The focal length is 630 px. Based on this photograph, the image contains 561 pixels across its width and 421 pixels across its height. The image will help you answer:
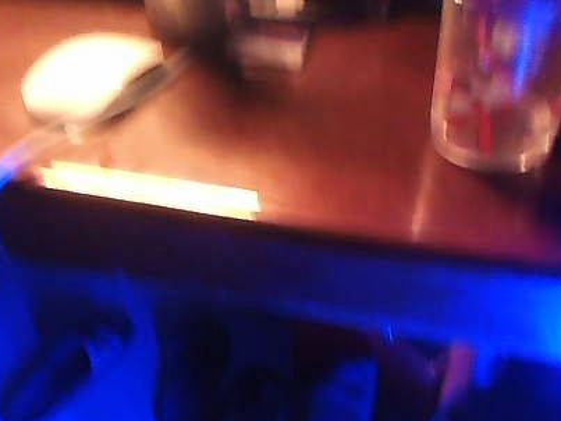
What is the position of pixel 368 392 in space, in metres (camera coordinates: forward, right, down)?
(0.802, 0.113, 0.235)

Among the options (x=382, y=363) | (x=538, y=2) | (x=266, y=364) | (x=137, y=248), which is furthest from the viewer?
(x=266, y=364)

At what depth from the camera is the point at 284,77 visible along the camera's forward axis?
0.47 metres

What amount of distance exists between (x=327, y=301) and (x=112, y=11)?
36.2cm

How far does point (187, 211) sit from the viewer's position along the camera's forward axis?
0.34 m

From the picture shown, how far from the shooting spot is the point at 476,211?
33.3 cm

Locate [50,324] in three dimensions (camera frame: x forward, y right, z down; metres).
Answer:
(1.335, -0.477, 0.237)

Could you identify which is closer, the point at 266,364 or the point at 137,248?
the point at 137,248

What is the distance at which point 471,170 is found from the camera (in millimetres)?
363

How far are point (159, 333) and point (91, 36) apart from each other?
2.907 feet

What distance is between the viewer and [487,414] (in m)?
0.90

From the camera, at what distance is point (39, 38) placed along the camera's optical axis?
0.52 m

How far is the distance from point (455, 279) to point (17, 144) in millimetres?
267

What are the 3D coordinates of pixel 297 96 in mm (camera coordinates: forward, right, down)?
(442, 12, -78)

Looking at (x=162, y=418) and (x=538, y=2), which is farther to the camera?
(x=162, y=418)

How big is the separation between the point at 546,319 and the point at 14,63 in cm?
40.7

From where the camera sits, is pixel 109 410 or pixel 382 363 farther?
pixel 109 410

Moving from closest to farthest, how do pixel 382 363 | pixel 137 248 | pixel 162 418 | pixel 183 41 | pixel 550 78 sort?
pixel 550 78 < pixel 137 248 < pixel 183 41 < pixel 382 363 < pixel 162 418

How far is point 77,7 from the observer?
0.58m

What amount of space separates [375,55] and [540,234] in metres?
0.23

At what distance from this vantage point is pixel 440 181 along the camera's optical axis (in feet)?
1.17

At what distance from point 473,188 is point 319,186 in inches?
3.39

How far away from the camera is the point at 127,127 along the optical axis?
408mm
